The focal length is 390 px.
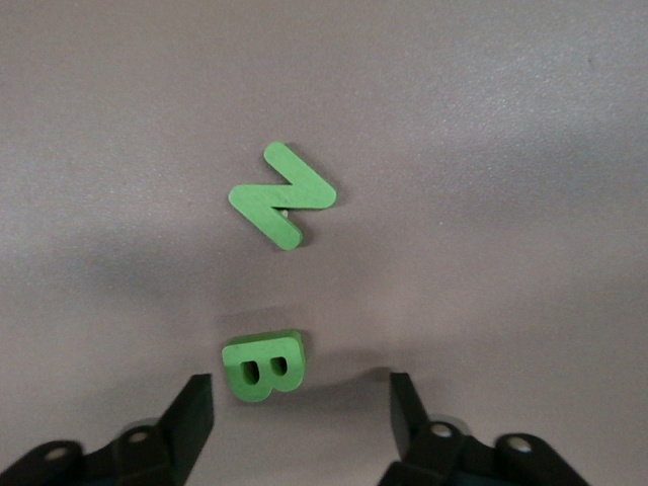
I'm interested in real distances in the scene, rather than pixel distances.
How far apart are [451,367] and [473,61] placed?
117 millimetres

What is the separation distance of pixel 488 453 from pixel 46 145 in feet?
0.625

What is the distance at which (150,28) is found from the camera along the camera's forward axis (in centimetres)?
14.7

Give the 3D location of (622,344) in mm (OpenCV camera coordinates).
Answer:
(115, 39, 151)

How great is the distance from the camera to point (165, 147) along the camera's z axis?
6.00 inches

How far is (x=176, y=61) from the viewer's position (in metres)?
0.148

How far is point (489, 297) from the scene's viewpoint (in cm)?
15.2

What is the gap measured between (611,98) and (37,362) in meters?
0.252

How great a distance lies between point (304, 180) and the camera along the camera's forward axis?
0.470ft

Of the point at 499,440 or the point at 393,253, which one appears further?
the point at 393,253

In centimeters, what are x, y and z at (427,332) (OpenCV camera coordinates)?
(4.0, 3.5, 15.5)

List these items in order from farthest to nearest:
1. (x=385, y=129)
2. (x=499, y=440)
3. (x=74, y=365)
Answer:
(x=74, y=365) → (x=385, y=129) → (x=499, y=440)

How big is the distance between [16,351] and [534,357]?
0.713 feet

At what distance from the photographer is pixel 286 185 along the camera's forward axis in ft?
0.472

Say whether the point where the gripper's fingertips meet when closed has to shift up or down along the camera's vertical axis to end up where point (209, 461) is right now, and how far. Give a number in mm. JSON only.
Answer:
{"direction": "down", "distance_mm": 35}

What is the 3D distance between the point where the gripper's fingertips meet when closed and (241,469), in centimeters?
4.7

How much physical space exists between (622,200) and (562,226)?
23 mm

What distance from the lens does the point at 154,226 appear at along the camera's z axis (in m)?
0.157

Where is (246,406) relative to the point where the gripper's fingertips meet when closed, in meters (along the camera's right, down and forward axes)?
(-0.023, 0.009, 0.002)

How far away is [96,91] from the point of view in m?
0.151

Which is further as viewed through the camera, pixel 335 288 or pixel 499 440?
pixel 335 288

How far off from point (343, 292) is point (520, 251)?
70 millimetres

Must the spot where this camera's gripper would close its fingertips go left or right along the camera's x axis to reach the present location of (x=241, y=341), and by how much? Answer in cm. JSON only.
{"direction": "left", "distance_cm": 2.3}

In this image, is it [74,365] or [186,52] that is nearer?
[186,52]

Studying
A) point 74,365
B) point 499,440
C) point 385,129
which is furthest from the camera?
point 74,365

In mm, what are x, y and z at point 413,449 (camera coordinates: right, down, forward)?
(23, 53, 101)

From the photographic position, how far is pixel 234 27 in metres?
0.145
